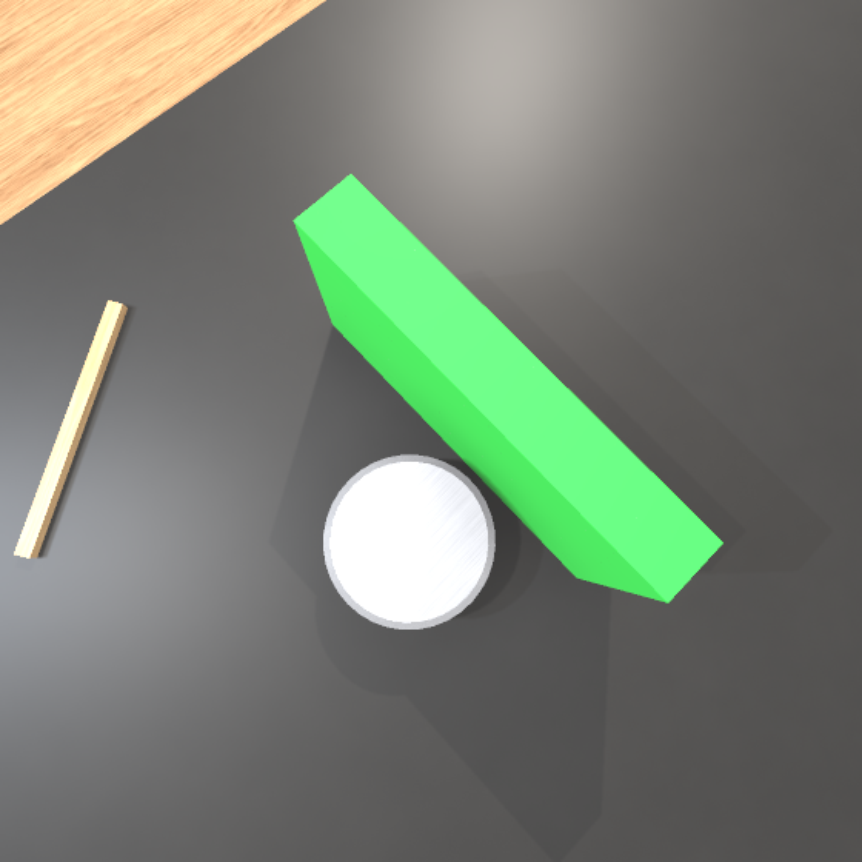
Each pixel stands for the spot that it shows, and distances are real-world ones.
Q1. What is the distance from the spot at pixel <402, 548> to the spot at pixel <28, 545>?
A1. 19.9 cm

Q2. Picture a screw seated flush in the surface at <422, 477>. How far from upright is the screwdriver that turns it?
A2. 0°

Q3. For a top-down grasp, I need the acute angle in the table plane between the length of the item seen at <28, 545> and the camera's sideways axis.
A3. 76°

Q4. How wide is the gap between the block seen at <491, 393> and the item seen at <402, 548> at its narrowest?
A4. 0.9 cm

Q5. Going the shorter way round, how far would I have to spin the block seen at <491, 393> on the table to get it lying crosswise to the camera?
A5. 46°

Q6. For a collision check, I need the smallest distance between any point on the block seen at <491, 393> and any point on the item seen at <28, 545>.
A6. 11.9 cm

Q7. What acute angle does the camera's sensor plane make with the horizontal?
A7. 11°

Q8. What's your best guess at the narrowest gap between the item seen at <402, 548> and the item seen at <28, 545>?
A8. 14.8 cm

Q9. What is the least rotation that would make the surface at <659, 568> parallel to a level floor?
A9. 0°

